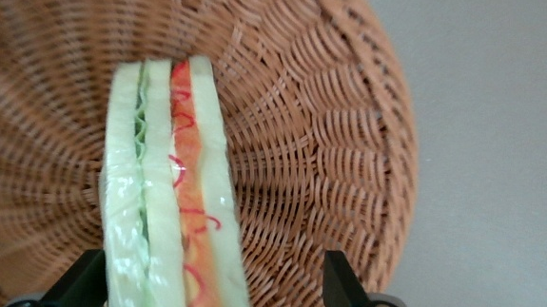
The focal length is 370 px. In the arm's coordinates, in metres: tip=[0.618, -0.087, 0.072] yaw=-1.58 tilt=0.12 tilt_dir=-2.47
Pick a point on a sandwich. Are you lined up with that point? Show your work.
Sandwich: pixel (176, 219)
Spot straight below the gripper: (217, 256)
Error right in the picture: about -0.015 m
Error up in the picture: about 0.027 m
Picture right, in the arm's axes = (cos(yaw), sin(yaw)) = (cos(-1.58), sin(-1.58)) = (-0.009, -1.000)
Picture up, in the arm's axes = (-sin(yaw), cos(yaw)) = (1.000, -0.009)
Move = error right * picture right + error up * picture up = -0.015 * (-0.009, -1.000) + 0.027 * (1.000, -0.009) = (0.027, 0.015) m
Target = tip + move = (0.618, -0.087) + (0.027, 0.015) = (0.645, -0.072) m
Length of the move = sqrt(0.027^2 + 0.015^2) = 0.031 m
Lined up (within 0.02 m)? 0.031 >= 0.02, so no
